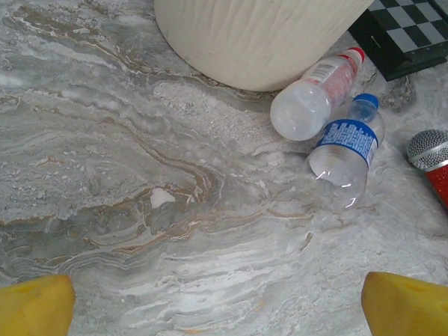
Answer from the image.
(1) Assuming the lens faces south, is the red glittery tube at column 429, row 157 west or east of the blue-labelled bottle at column 345, row 146?
Solution: west
(2) If the red glittery tube at column 429, row 157 rolls and bumps the red-capped bottle at column 315, row 96, does the red-capped bottle at column 315, row 96 get pushed left or right as the camera sees it?
Solution: left
(3) Would the red-capped bottle at column 315, row 96 be in the half of this photo touching the neighbouring image if the neighbour went on the right?
Solution: yes
